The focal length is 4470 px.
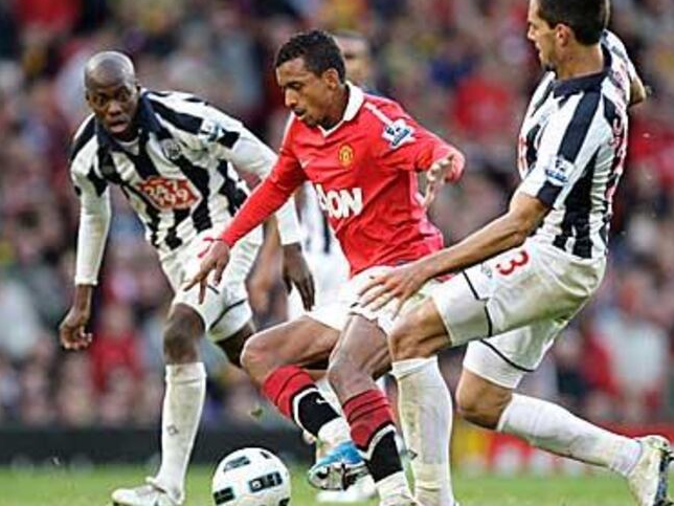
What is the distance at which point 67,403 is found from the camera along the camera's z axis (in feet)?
121

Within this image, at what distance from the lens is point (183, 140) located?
23143 mm

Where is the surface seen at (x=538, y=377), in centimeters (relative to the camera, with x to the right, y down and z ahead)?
(171, 106, 3800)

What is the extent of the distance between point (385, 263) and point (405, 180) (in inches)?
15.5

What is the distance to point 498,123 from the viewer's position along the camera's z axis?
41.0 metres

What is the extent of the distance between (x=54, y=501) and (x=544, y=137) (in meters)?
8.98

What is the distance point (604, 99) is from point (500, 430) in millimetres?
2130

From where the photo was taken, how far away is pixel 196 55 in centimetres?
4035

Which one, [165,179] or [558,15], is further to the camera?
[165,179]

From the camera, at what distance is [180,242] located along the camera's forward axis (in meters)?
23.7

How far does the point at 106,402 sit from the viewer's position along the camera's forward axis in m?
37.2

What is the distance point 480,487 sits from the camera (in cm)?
3078

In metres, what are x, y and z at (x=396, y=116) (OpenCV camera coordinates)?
(0.27, -0.62, 20.39)

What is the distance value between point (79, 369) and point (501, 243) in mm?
19271

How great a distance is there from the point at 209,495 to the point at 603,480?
20.1 ft

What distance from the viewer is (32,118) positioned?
3951 cm

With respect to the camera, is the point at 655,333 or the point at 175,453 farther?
the point at 655,333

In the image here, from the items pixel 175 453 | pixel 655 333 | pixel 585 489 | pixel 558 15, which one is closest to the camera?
pixel 558 15

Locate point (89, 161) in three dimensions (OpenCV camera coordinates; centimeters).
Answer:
(-128, -47, 2319)

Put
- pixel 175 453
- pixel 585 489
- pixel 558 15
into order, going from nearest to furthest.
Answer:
pixel 558 15 → pixel 175 453 → pixel 585 489

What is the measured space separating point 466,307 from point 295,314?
27.7ft

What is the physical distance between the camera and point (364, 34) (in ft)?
136

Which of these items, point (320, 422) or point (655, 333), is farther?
point (655, 333)
